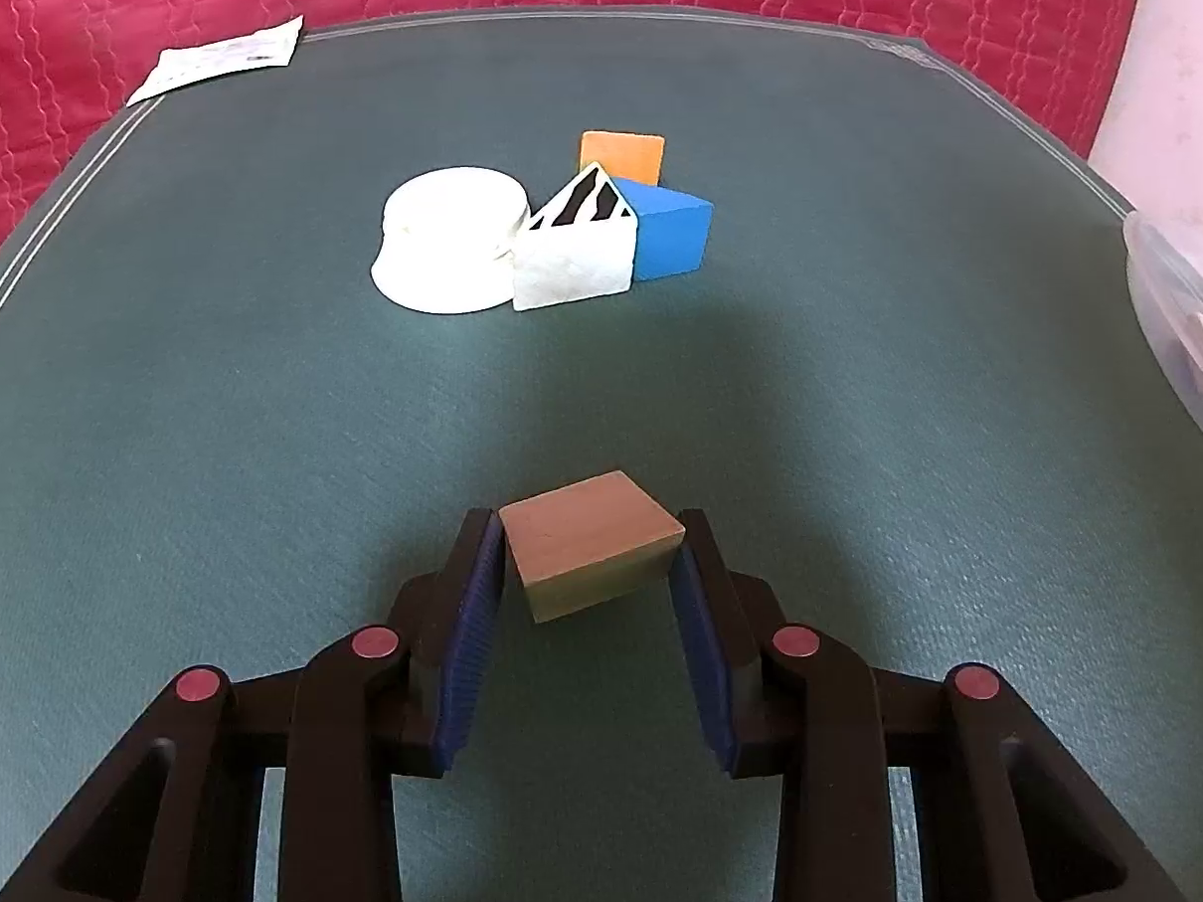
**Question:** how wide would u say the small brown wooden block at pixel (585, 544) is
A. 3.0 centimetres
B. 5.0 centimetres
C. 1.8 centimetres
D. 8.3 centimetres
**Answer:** A

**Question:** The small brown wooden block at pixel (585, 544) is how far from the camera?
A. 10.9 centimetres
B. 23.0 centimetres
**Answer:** A

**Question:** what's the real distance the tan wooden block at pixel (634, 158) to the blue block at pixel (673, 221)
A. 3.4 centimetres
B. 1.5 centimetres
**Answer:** A

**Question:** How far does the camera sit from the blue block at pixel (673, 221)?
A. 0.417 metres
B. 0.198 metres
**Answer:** B

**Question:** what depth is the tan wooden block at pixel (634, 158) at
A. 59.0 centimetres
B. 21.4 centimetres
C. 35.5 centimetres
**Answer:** B

